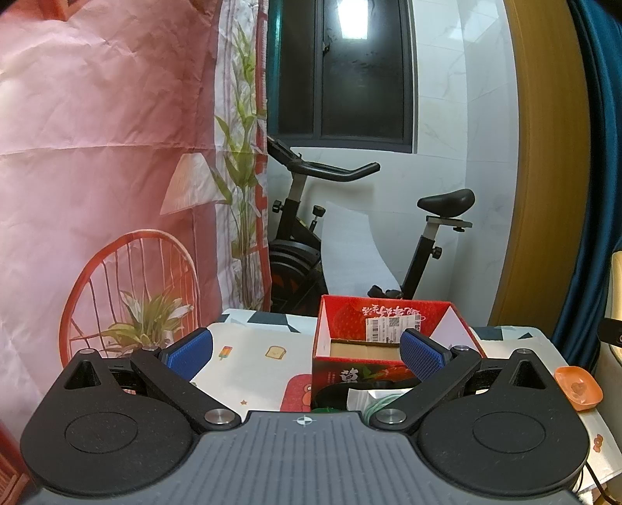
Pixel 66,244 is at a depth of 0.271 metres.
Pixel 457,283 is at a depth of 1.305 metres.
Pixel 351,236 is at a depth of 1.249 metres.
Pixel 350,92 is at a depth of 1.332 metres.
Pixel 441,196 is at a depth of 1.017 metres.
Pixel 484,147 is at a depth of 0.984 metres.
